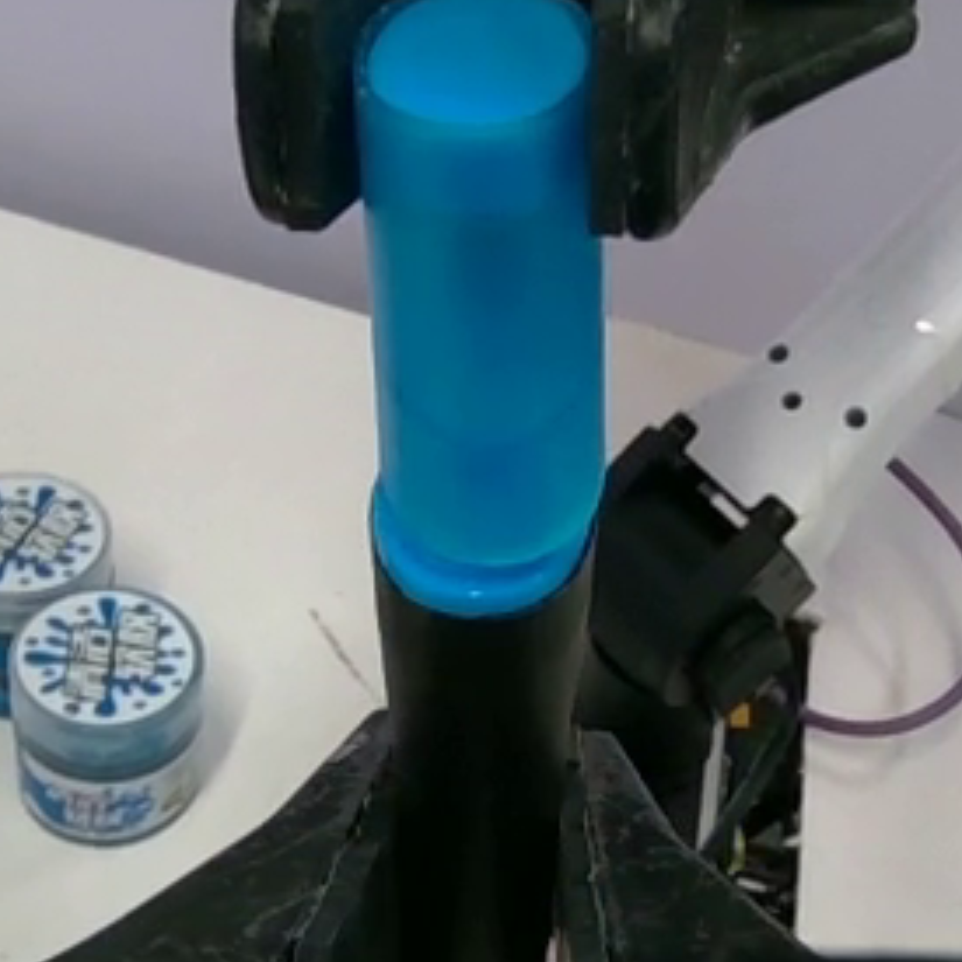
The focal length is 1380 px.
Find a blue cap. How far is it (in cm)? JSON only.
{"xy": [477, 64], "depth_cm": 7.7}
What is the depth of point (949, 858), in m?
0.581
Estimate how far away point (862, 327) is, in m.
0.454
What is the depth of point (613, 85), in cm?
7.6
